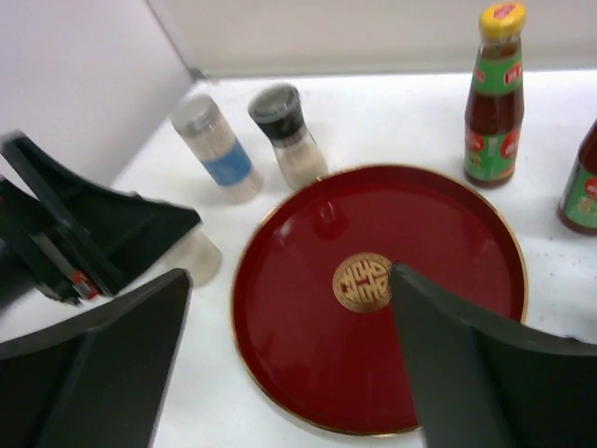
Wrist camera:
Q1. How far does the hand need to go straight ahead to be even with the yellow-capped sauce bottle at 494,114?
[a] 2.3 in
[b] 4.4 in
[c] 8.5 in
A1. c

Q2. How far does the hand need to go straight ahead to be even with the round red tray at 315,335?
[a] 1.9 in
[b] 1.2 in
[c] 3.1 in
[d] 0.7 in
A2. c

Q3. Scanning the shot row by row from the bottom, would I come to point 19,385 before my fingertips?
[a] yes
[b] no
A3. a

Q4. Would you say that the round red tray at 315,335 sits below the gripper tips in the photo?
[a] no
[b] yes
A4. b

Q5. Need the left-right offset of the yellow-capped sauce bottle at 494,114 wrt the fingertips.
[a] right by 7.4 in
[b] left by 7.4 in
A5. a

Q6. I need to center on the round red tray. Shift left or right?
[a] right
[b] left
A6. a

